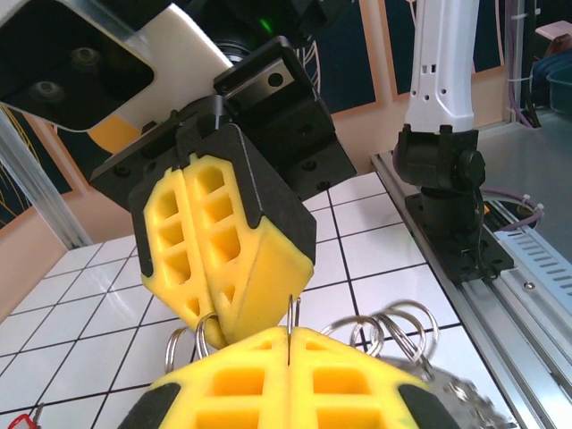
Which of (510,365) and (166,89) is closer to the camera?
(166,89)

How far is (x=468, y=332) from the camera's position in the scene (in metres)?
0.342

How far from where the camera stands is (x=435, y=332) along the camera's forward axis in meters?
0.341

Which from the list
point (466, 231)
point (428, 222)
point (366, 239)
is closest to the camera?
point (466, 231)

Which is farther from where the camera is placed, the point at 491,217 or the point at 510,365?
the point at 491,217

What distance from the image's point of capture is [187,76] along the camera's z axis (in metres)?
0.140

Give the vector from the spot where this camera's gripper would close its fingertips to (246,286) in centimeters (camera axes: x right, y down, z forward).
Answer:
(-1.3, -1.4, 1.0)

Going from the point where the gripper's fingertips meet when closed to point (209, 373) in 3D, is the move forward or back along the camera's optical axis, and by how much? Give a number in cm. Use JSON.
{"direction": "back", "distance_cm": 2.4}

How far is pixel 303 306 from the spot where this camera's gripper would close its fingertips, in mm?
352

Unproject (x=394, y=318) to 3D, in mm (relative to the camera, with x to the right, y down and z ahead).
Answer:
(119, 110, 380)

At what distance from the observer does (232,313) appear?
4.06 inches

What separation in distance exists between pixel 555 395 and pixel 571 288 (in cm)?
12.6

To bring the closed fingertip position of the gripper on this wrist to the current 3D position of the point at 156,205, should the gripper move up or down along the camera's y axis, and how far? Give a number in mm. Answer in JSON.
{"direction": "up", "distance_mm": 38}

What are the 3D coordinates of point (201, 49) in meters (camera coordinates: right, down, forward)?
(-0.031, -0.063, 0.133)

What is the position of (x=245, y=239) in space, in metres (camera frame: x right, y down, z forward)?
(-0.012, 0.007, 0.107)

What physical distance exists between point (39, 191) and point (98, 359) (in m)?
0.506

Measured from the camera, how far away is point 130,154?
0.144 meters

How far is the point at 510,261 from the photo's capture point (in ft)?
1.284

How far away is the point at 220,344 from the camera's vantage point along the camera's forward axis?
0.342 ft

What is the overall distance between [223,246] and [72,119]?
0.069 meters

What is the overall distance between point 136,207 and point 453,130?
1.140 feet

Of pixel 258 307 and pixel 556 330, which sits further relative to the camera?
pixel 556 330

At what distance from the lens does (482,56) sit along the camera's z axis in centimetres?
66.1

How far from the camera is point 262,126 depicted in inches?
5.84

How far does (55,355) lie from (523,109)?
894 millimetres

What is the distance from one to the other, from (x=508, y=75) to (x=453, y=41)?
1.329ft

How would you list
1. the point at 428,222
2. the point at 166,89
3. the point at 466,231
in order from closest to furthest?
the point at 166,89 < the point at 466,231 < the point at 428,222
